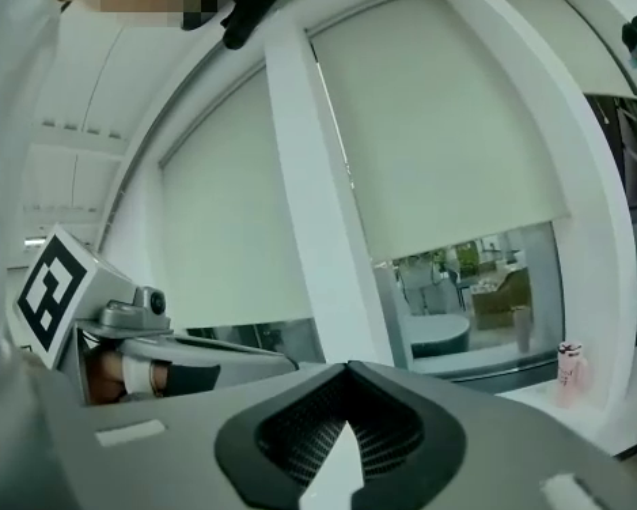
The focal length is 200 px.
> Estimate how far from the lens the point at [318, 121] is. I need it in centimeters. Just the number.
77.5
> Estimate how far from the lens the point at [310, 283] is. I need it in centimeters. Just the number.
75.6
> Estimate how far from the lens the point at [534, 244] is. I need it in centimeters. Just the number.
60.3
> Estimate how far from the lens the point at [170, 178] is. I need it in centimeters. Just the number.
172.9
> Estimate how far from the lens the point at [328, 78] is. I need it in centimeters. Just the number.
86.2
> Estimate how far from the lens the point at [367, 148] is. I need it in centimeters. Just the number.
77.5
